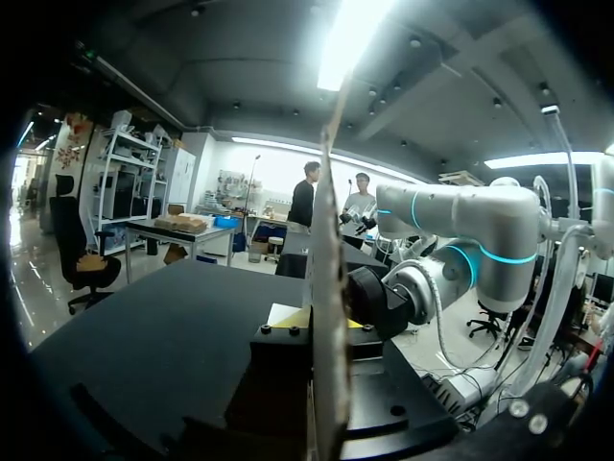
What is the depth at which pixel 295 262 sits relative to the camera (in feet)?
3.96

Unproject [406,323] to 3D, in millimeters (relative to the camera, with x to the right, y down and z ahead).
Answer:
(134, 127, 260)

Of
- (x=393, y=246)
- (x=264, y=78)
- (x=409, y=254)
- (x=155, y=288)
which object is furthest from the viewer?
(x=264, y=78)

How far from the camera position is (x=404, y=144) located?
14.598 feet

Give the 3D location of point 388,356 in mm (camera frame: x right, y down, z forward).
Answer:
(152, 253, 355)

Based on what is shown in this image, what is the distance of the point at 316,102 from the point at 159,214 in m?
3.71

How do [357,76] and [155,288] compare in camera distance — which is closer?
[155,288]

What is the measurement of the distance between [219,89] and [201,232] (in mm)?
3538

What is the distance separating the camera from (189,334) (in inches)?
11.95

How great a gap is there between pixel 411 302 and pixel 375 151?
4989 mm

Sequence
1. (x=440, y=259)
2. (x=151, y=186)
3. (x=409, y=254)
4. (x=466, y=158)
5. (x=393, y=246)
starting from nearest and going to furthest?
(x=440, y=259)
(x=409, y=254)
(x=393, y=246)
(x=151, y=186)
(x=466, y=158)

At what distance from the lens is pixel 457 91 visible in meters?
1.89

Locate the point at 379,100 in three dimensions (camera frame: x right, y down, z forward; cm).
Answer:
(112.2, -243.2, 285.9)

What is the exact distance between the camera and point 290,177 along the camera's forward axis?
476.5cm

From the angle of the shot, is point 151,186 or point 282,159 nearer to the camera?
point 151,186

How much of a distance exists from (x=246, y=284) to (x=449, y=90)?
357.0 centimetres

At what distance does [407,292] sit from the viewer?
26.6cm

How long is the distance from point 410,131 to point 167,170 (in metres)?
5.03

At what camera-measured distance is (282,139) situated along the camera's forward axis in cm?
413.1

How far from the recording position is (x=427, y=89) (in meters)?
1.85

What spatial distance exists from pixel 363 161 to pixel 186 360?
16.452 feet

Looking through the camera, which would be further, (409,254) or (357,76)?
(357,76)

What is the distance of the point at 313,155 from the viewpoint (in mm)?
4802
